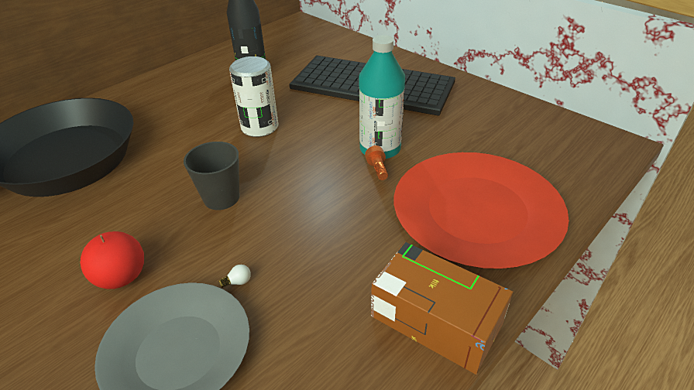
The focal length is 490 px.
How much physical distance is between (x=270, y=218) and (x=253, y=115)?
0.209 metres

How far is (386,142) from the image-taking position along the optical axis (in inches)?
30.73

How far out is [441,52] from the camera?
1034mm

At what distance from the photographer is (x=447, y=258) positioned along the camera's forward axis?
62.2 cm

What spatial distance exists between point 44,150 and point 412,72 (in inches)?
26.87

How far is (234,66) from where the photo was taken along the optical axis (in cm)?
79.4

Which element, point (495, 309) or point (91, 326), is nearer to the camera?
point (495, 309)

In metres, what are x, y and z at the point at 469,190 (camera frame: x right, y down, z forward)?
(0.182, -0.006, 0.732)

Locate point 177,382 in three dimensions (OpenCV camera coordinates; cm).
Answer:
(-17.7, 19.6, 51.6)

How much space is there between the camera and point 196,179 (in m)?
0.675

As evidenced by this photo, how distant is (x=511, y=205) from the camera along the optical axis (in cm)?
70.6

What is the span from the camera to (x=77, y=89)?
3.137ft

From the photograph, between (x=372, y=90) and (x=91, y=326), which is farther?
(x=372, y=90)

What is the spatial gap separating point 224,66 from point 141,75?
0.172m

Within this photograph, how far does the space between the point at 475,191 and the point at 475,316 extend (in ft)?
0.890

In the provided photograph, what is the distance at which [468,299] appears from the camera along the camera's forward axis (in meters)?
0.516
